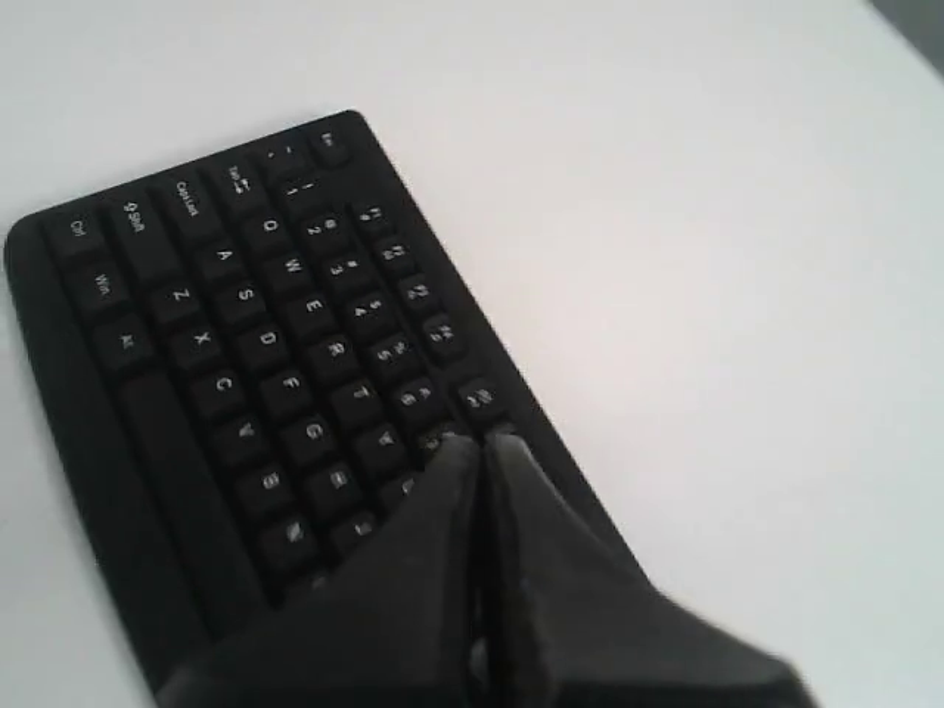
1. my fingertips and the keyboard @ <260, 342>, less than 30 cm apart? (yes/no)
Yes.
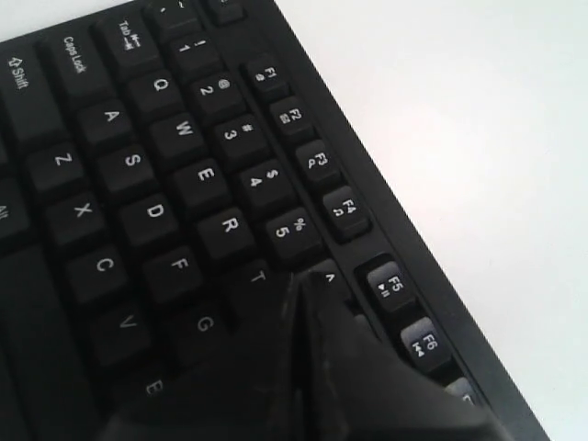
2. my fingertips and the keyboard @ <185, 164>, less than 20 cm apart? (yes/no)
Yes.
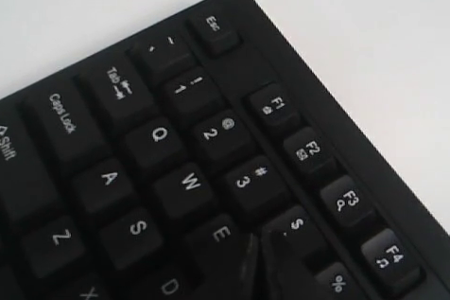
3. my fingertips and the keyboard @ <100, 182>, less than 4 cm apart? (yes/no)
No.
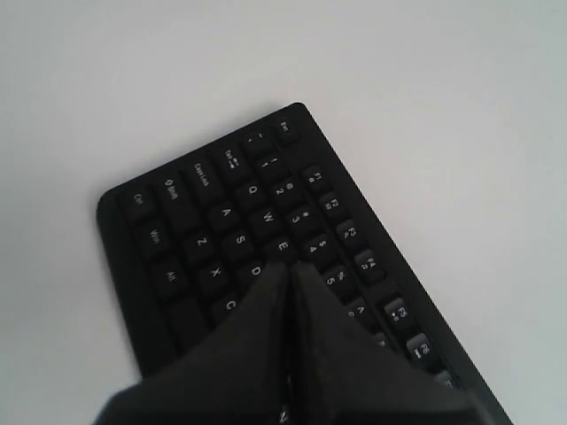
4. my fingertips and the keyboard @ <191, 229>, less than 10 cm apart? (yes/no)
No.
